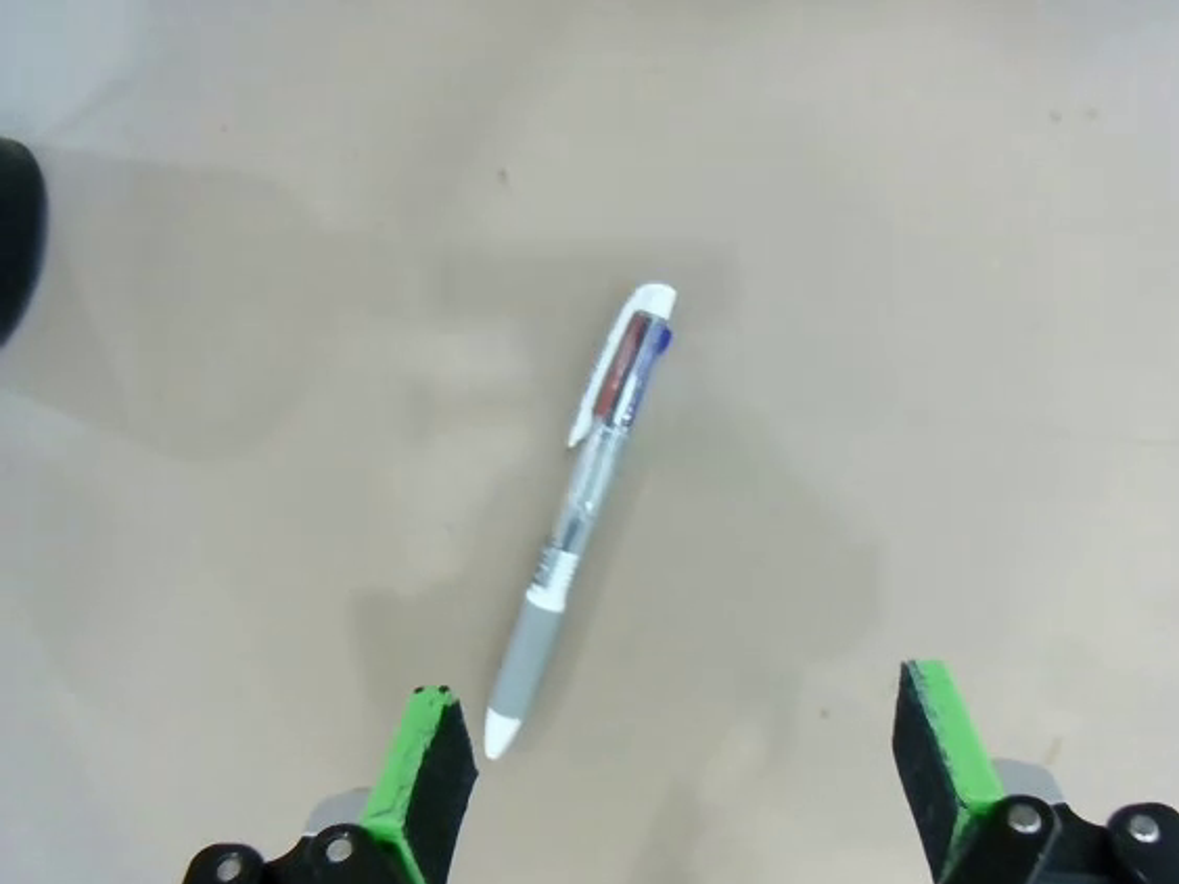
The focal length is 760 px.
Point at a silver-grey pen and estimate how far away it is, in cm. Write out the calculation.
Pixel: (588, 508)
Endpoints: (483, 749), (658, 284)
Size in pixels = √((658 − 483)² + (749 − 284)²) = 497 px
Physical size ≈ 13.9 cm
Depth = focal length × physical size / size in pixels = 760 × 13.9 / 497 = 21.3 cm
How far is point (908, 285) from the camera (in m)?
0.209
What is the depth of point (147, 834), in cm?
20.7
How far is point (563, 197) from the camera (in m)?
0.191
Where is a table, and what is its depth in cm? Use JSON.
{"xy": [1004, 314], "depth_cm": 21.4}
